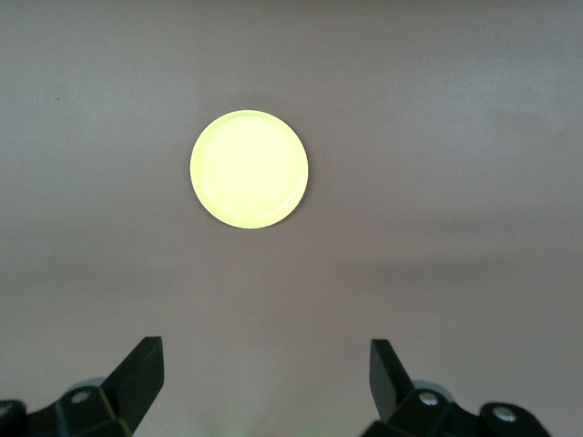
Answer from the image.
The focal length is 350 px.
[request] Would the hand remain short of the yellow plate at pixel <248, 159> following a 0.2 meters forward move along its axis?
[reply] Yes.
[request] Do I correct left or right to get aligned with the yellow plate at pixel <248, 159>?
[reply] Left.
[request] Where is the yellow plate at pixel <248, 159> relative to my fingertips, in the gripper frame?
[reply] Left by 0.058 meters / up by 0.108 meters / forward by 0.414 meters.
